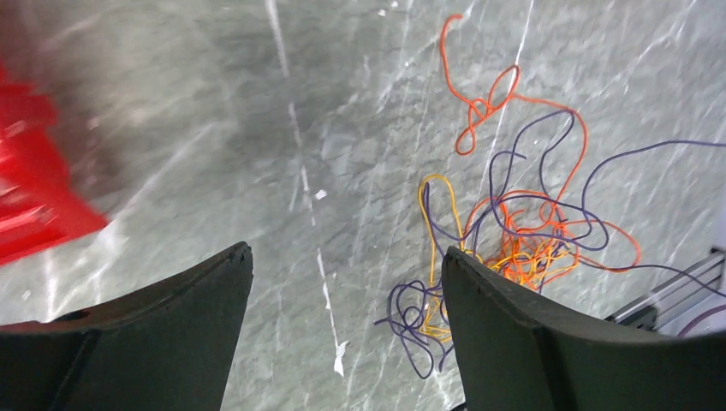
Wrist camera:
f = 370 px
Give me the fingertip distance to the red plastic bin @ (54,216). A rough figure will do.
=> 0.11 m
